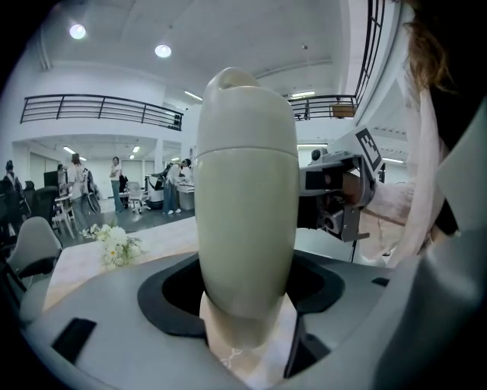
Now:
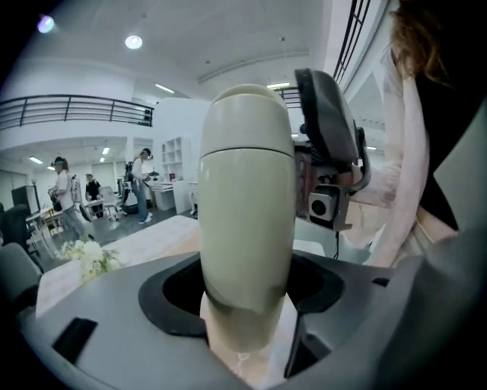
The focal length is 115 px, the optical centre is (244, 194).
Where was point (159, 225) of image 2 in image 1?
[182, 221]
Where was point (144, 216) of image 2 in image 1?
[166, 213]
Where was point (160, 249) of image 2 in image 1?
[179, 243]
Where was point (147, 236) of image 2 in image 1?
[169, 230]
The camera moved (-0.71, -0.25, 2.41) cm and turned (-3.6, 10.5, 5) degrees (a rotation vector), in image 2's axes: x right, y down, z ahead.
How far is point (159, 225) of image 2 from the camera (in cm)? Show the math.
Match in image 1: (182, 221)
Lens distortion: too large to triangulate
Estimated depth ≈ 48.0 cm
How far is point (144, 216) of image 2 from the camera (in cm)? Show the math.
Match in image 1: (166, 213)
Lens distortion: too large to triangulate
Estimated depth ≈ 225.4 cm
